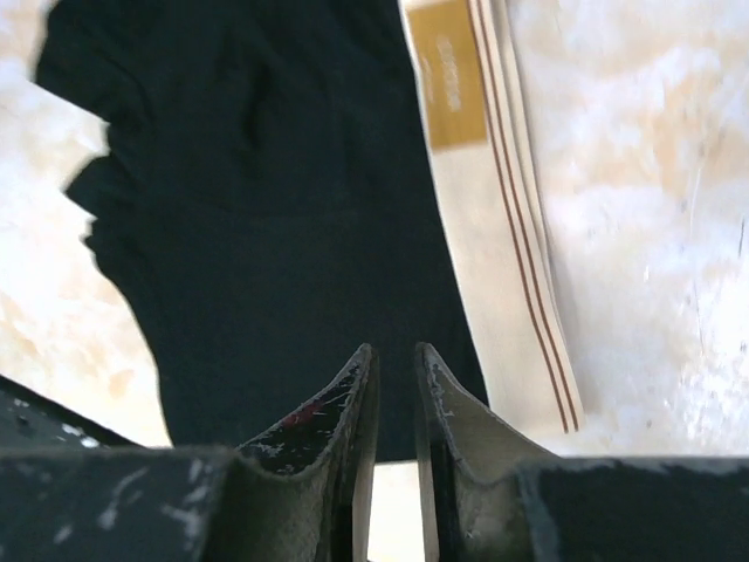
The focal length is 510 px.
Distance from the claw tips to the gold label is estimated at 12.4 cm.
